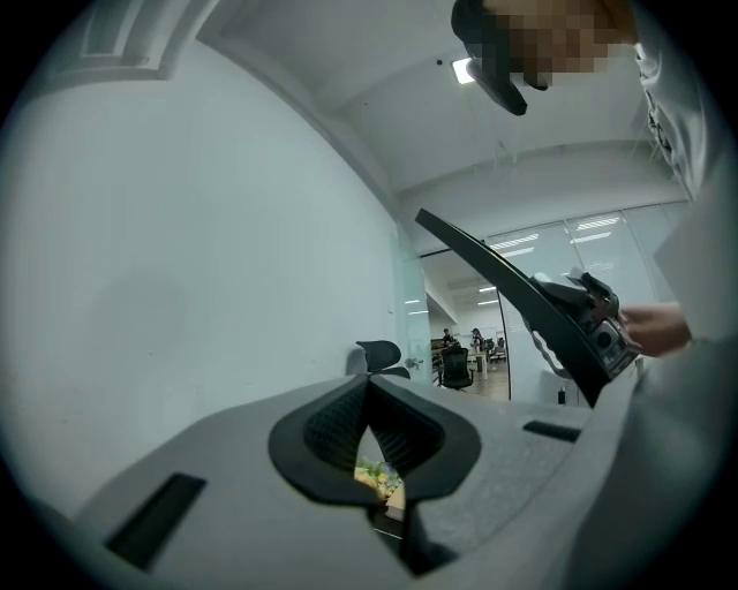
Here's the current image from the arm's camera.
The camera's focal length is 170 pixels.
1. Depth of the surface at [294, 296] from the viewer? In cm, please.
about 65.9 centimetres
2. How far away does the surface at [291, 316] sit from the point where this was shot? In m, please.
about 0.629 metres
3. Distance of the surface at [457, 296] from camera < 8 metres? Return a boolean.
true
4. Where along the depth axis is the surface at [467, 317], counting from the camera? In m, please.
about 4.885 metres
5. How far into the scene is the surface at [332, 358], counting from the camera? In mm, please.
about 770 millimetres
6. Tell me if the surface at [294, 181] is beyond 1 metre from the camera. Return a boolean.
false
